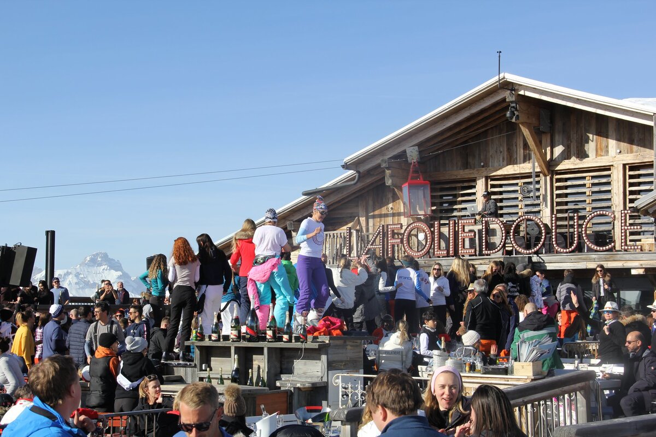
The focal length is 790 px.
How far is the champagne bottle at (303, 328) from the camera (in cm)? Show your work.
Endpoints: (303, 317), (304, 342)
Actual size ~ 35.6 cm
Size in pixels = sqrt((304 - 303)**2 + (342 - 317)**2) = 25 px
Depth = focal length * actual size / size in pixels = 790 * 35.6 / 25 = 1125.0 cm
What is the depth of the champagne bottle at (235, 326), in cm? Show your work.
Endpoints: (235, 315), (235, 341)
Actual size ~ 38.5 cm
Size in pixels = 341 - 315 = 26 px
Depth = focal length * actual size / size in pixels = 790 * 38.5 / 26 = 1169.8 cm
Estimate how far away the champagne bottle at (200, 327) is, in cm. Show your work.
Endpoints: (197, 316), (201, 341)
Actual size ~ 39.0 cm
Size in pixels = sqrt((201 - 197)**2 + (341 - 316)**2) = 25 px
Depth = focal length * actual size / size in pixels = 790 * 39.0 / 25 = 1232.4 cm
